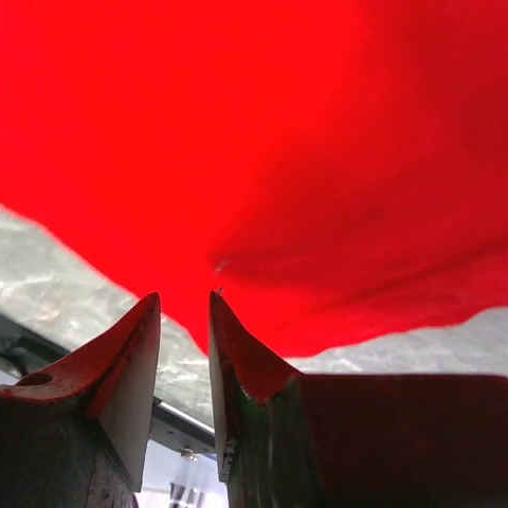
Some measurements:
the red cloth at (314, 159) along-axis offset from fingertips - 0.012m
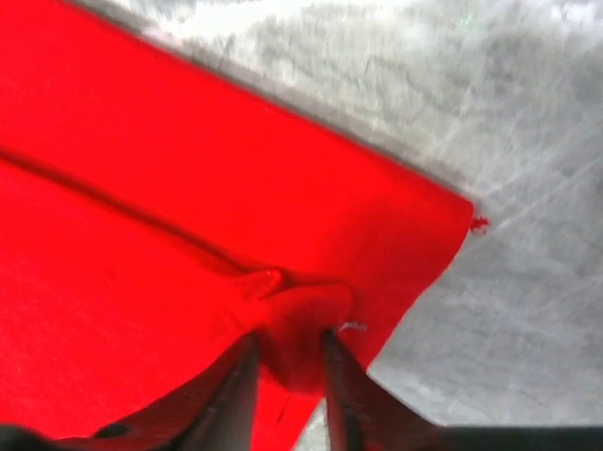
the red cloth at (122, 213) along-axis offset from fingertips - 0.023m
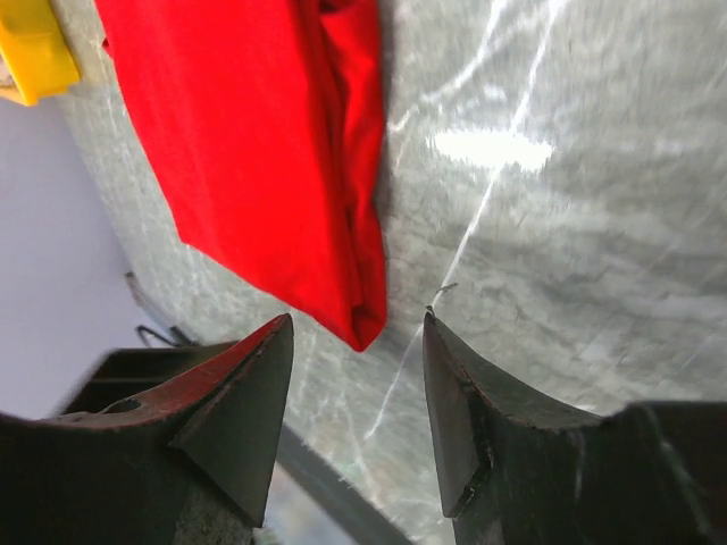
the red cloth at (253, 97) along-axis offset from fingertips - 0.123m
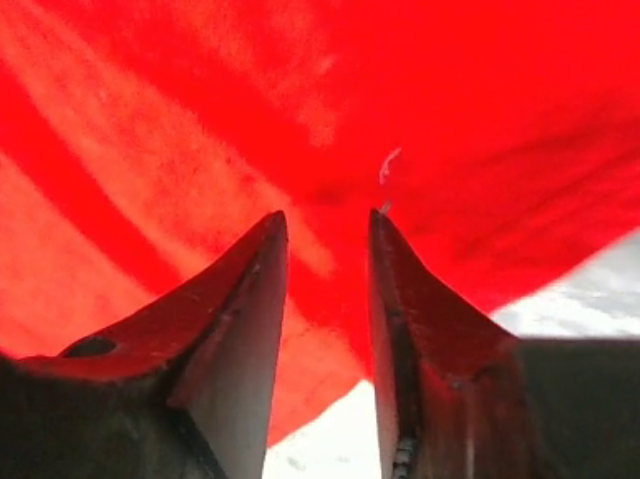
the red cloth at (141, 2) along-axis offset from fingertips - 0.035m
